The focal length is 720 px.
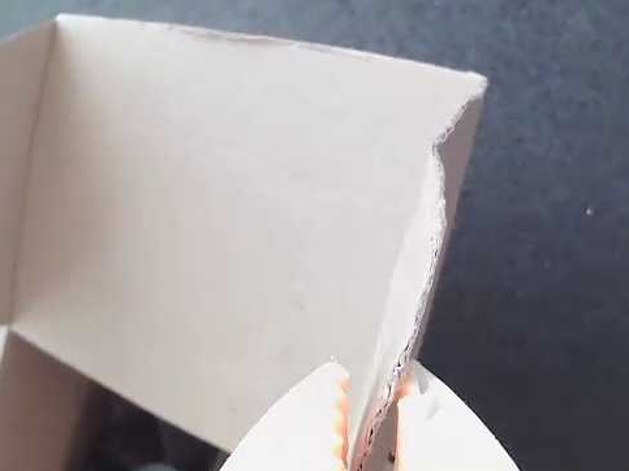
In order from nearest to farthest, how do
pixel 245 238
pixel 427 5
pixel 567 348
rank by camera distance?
pixel 245 238
pixel 567 348
pixel 427 5

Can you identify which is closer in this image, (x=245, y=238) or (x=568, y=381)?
(x=245, y=238)

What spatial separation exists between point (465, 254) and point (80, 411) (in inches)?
7.53

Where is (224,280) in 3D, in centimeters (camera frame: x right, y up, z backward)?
(-2.7, -1.3, -21.4)

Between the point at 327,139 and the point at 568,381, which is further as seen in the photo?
the point at 568,381

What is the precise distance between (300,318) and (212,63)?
82 millimetres

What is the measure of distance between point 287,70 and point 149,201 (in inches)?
2.45

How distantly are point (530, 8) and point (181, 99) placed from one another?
180 millimetres

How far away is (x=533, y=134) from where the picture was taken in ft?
0.96

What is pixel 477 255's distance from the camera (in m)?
0.29

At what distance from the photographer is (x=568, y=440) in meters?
0.26

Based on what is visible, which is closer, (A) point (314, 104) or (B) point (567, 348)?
(A) point (314, 104)

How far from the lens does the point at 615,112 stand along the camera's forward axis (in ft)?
0.93

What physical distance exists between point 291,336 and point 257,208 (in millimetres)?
38

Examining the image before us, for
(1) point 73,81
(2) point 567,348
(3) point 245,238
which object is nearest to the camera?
(3) point 245,238

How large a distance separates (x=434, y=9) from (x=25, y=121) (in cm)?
19.6

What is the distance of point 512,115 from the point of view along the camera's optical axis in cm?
30.0

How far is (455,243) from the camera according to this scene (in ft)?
0.97

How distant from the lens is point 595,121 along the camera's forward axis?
0.28 meters

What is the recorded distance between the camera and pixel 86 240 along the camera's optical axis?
9.42 inches

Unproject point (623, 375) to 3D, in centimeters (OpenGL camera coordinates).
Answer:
(12.1, -5.5, -25.7)

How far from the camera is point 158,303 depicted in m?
0.23

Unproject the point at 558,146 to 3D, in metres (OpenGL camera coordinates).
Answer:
(0.102, 0.039, -0.289)
